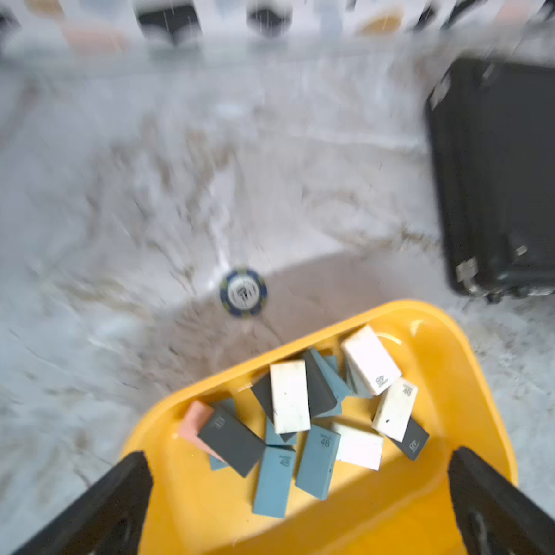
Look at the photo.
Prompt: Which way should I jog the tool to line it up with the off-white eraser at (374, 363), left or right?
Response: right

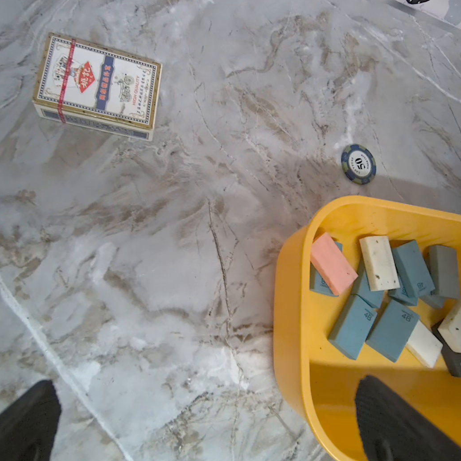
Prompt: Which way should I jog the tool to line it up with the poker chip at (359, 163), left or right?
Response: right

